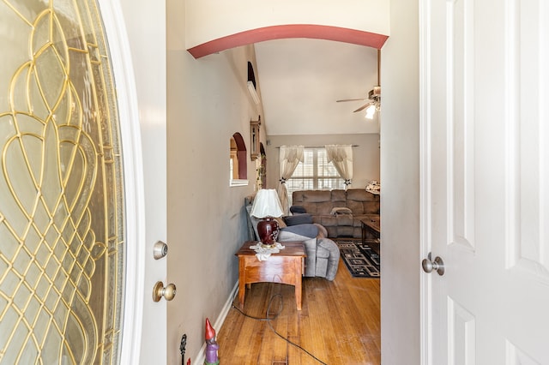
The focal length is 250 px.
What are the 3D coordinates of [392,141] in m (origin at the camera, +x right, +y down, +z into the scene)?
(0.65, -0.22, 1.39)

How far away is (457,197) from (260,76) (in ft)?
17.4

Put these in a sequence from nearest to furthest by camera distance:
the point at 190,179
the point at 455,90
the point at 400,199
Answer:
the point at 455,90, the point at 400,199, the point at 190,179

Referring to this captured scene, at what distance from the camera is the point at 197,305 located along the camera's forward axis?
5.49 feet

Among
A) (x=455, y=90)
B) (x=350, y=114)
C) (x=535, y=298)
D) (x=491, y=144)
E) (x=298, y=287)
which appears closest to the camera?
(x=535, y=298)

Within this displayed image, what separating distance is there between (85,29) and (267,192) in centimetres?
218

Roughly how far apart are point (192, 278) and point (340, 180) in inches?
233

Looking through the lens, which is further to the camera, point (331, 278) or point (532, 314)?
point (331, 278)

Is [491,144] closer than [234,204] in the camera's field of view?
Yes

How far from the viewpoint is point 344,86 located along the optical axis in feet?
18.7

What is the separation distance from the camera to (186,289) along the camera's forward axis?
59.5 inches

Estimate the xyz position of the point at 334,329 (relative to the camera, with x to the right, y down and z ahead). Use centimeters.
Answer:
(49, 121, 209)

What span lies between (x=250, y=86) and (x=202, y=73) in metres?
2.09

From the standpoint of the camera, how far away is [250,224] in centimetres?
335

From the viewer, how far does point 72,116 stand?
500 mm

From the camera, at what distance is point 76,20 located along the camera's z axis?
0.50m

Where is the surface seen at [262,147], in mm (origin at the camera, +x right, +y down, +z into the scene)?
(-301, -841, 6164)

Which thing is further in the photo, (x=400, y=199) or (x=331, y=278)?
(x=331, y=278)

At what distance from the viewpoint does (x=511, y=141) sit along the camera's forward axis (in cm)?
61

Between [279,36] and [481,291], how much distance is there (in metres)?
1.54

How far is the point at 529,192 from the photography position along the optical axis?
1.85 ft

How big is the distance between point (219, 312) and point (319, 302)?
103 centimetres

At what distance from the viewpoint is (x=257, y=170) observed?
5.12 meters
